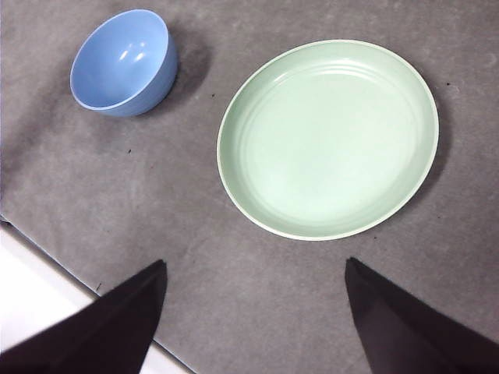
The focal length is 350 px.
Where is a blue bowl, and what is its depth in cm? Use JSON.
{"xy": [123, 63], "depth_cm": 46.1}
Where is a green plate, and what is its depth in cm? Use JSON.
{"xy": [327, 139], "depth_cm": 34.4}
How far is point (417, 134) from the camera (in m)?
0.309
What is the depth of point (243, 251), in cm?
34.0
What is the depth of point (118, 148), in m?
0.438
